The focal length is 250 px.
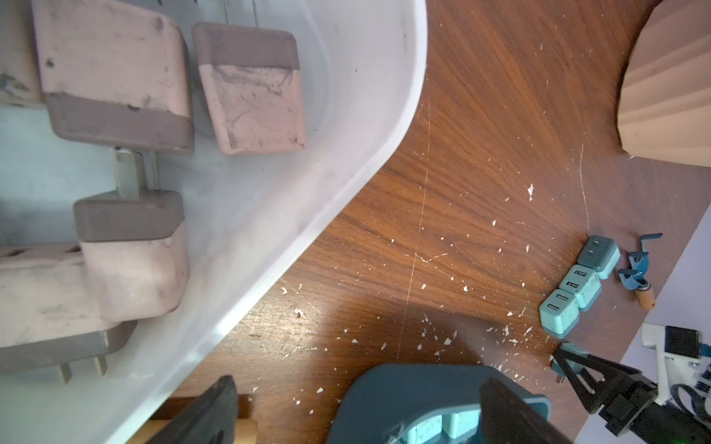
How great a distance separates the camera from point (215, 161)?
0.426 ft

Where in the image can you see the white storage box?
[307, 192]

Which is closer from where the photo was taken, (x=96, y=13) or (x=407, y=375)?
(x=96, y=13)

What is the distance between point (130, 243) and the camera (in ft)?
0.299

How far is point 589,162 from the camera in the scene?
283 millimetres

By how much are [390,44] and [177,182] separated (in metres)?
0.118

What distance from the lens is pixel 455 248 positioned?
0.230 m

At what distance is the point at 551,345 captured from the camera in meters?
0.378

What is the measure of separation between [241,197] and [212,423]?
0.322 ft

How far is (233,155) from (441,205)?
0.522 ft

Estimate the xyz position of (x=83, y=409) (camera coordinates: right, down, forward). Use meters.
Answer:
(-0.121, 0.073, 0.110)

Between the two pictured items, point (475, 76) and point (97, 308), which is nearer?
point (97, 308)

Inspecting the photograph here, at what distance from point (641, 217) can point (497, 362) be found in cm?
32.5

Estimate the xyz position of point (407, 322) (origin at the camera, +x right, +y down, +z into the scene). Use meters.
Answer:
(0.047, 0.076, 0.228)

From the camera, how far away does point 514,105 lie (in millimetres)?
212

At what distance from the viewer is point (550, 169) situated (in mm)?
256

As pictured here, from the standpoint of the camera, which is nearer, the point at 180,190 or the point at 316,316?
the point at 180,190

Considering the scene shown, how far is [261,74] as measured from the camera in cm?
10.6
